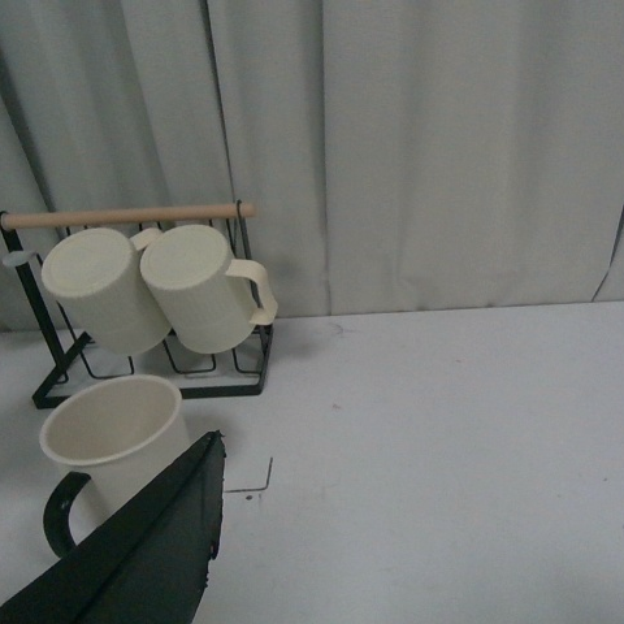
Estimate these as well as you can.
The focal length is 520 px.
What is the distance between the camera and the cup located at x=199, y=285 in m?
It's roughly 0.419 metres from the lens.
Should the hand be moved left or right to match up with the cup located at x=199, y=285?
I'm going with left.
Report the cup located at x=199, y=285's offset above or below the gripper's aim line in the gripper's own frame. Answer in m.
You'd move 0.117 metres down.
